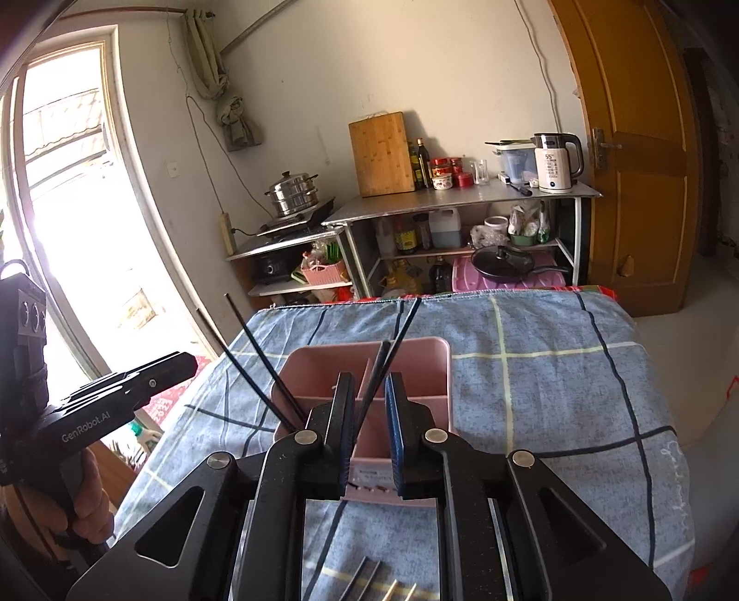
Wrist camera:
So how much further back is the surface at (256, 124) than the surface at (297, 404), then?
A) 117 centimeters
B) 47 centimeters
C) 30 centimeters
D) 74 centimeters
A
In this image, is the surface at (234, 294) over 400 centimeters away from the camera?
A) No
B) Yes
A
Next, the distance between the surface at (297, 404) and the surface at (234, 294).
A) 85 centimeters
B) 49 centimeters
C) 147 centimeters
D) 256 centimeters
C
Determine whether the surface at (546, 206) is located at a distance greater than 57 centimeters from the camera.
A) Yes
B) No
A
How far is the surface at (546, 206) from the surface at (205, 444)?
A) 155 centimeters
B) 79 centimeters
A
